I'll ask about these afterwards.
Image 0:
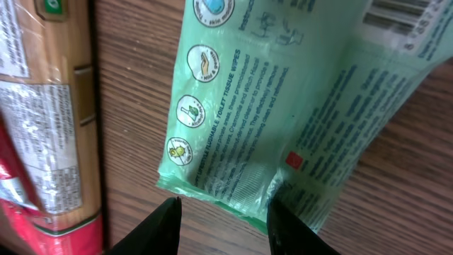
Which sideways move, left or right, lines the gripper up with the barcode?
right
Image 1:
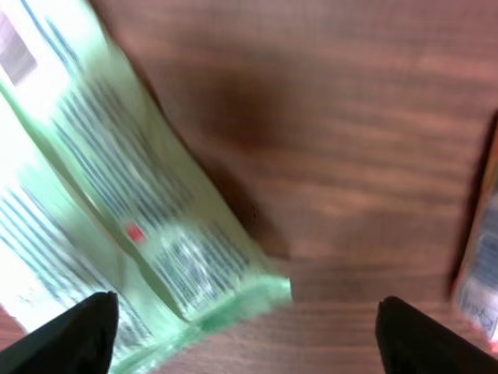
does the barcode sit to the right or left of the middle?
left
